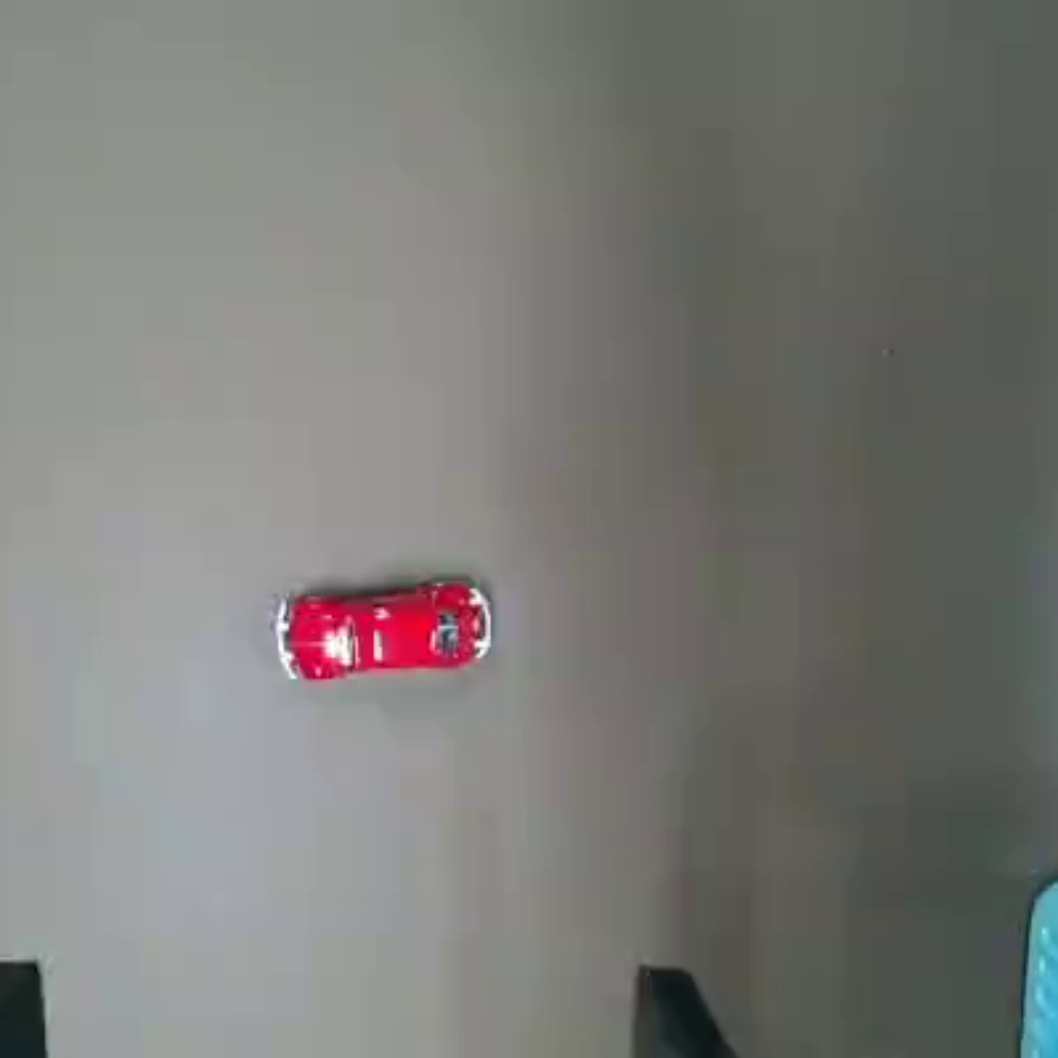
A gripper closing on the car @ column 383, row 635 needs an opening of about 4.8 centimeters.
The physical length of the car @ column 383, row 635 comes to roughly 11.7 centimeters.
